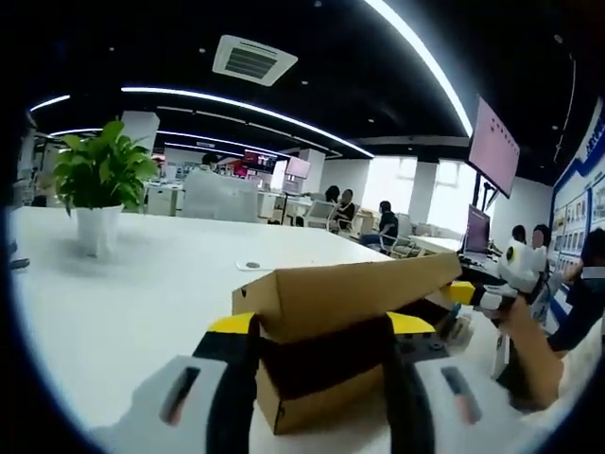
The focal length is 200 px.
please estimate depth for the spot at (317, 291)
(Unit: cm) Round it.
11 cm
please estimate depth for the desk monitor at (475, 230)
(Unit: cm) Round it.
76 cm
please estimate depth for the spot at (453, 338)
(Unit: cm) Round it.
30 cm
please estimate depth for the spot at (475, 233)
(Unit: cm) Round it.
76 cm
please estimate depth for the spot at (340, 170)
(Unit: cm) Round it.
590 cm
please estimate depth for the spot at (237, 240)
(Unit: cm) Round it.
71 cm
